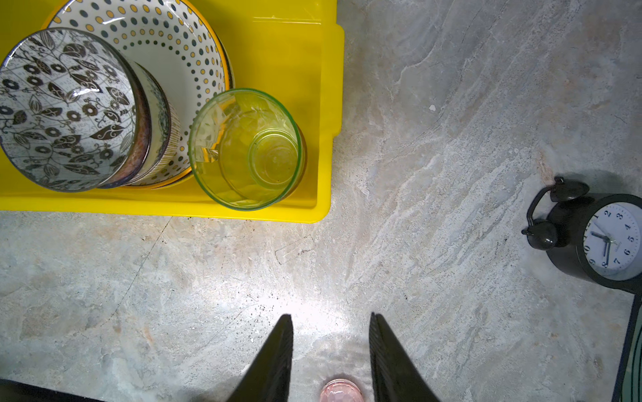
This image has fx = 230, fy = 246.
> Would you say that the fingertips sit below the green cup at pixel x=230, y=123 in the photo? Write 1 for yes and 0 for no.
1.
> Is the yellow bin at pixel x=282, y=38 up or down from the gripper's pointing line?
Up.
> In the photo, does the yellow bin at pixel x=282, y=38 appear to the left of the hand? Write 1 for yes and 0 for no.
1
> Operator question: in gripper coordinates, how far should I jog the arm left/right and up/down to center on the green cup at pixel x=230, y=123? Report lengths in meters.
0.081 meters left / 0.054 meters up.
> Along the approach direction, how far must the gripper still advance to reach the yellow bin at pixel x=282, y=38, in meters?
0.285 meters.
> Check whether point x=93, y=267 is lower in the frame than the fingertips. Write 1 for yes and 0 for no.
0.
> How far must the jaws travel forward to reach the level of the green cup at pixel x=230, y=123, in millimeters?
135 millimeters.
